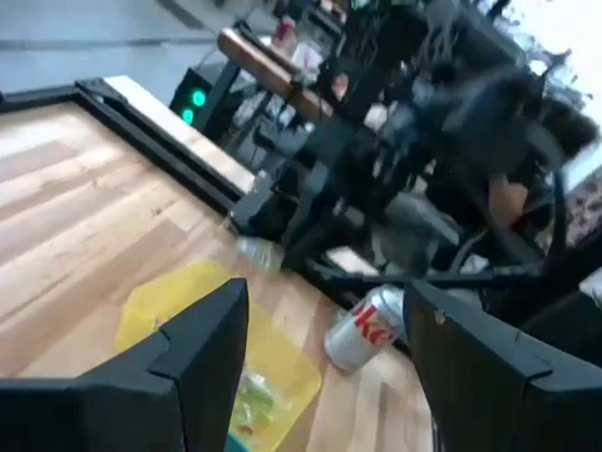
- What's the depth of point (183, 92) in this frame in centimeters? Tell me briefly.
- 214.6 cm.
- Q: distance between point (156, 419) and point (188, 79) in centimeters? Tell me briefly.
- The distance is about 228.4 cm.
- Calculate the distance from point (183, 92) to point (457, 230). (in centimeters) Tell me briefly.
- Roughly 155.5 cm.
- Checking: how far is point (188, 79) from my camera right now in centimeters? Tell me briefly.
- 211.6 cm, roughly.
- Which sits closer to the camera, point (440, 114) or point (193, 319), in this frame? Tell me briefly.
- Point (193, 319), I think.
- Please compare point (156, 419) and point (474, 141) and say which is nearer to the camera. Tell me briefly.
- Point (156, 419) is closer.
